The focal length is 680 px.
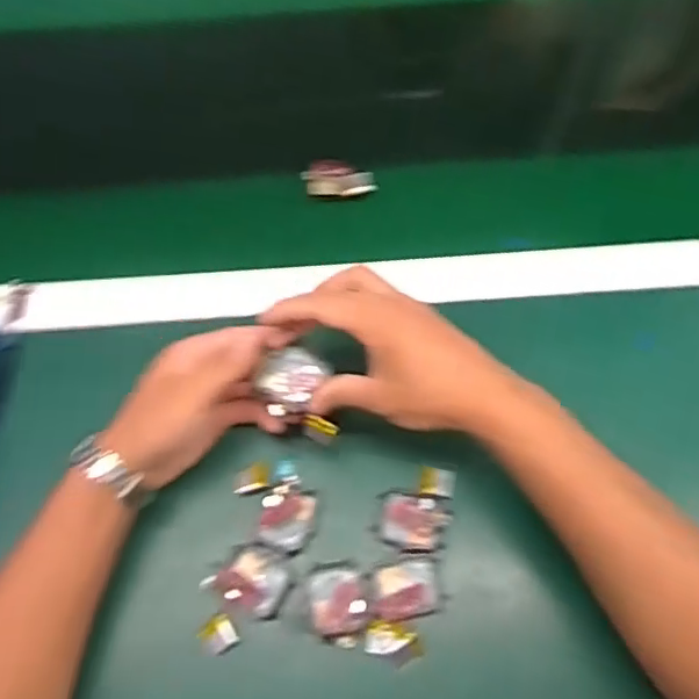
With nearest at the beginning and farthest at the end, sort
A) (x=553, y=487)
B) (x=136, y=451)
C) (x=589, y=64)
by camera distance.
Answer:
(x=553, y=487), (x=136, y=451), (x=589, y=64)

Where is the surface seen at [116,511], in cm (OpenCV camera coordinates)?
(-14.5, 10.1, 42.0)

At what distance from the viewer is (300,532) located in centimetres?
45.6

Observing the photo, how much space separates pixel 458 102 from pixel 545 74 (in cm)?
17.4

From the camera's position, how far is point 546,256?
22.25 inches

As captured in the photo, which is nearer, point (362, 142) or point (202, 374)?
point (202, 374)

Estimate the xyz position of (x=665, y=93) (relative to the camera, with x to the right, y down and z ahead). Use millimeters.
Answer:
(542, -439, 1159)

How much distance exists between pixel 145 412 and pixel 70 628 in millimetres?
135

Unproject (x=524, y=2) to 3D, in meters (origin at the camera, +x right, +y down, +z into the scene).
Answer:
(0.295, -0.585, 1.143)

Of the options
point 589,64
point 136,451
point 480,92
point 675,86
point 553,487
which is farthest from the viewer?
point 480,92

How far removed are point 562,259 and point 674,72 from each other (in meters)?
0.79

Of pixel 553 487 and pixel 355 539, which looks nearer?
pixel 553 487

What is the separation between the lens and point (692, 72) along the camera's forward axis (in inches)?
43.97

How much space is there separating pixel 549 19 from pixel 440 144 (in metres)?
0.32

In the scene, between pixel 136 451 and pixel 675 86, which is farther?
pixel 675 86

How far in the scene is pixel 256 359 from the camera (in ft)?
1.43

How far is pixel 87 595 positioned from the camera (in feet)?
1.35

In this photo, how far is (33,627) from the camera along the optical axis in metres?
0.39

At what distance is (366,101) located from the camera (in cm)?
129.3

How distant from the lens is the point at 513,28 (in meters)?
1.20

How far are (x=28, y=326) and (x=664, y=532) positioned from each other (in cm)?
46.8

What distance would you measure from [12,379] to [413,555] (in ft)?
1.05

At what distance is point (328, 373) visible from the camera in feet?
1.45
